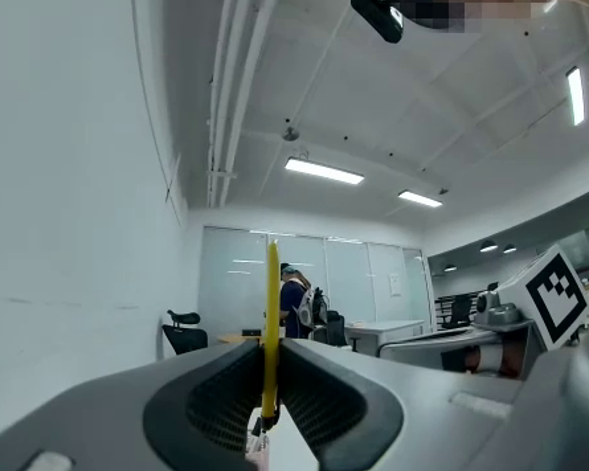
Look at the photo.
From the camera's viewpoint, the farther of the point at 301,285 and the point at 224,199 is the point at 224,199.
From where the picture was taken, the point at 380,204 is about 4.60 m away.
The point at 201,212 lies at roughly 2.90 m from the camera.
